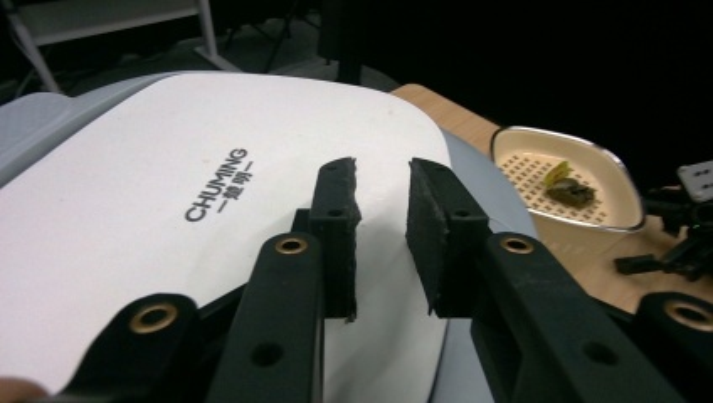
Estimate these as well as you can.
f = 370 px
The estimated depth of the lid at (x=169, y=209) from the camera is 118 millimetres.
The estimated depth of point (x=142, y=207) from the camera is 118 millimetres.
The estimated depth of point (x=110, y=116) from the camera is 148 millimetres.
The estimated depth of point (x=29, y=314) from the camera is 96 millimetres.
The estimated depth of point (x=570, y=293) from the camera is 61 millimetres.
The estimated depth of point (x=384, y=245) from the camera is 106 millimetres.
